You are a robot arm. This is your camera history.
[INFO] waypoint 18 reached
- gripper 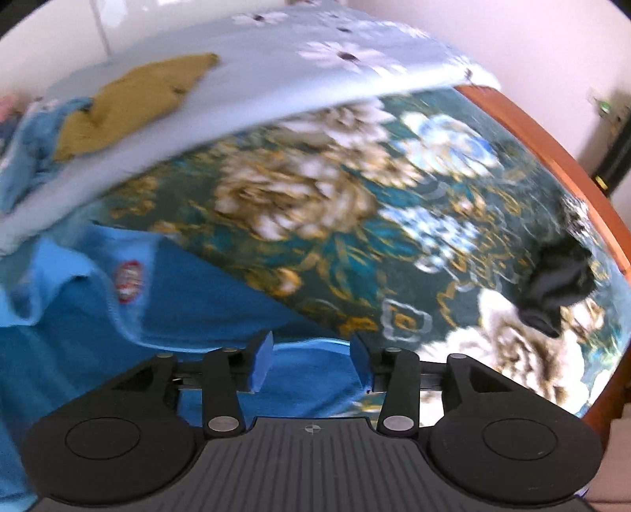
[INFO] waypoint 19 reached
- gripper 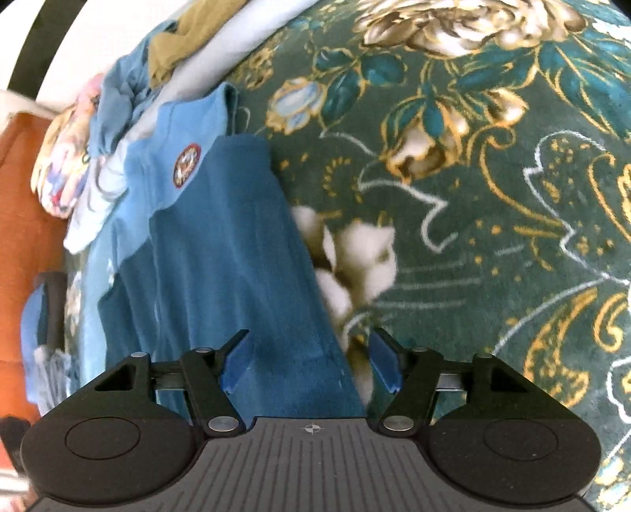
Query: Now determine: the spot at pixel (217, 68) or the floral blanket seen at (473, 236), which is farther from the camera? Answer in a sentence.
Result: I'd go with the spot at pixel (217, 68).
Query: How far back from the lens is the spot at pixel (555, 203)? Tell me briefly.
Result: Maybe 11.0 cm.
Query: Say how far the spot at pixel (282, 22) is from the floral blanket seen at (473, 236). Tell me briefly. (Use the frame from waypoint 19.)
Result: Somewhere around 38.1 cm.
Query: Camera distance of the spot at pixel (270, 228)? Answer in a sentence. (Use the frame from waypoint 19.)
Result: It's 18.8 cm away.
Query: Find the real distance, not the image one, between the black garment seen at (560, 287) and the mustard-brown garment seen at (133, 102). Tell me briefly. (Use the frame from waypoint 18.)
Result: About 76.6 cm, straight-line.
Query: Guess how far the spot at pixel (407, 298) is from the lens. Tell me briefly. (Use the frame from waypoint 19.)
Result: Looks like 15.4 cm.
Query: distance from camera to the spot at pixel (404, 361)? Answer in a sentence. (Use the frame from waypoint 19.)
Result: I'd estimate 9.1 cm.
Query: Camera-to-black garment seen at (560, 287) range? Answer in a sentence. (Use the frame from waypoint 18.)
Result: It's about 27.6 cm away.
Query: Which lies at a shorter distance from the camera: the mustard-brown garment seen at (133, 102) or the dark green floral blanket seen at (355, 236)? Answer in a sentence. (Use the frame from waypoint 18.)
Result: The dark green floral blanket sits closer.
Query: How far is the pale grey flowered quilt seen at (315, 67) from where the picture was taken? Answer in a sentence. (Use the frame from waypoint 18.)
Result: I'd say 51.2 cm.
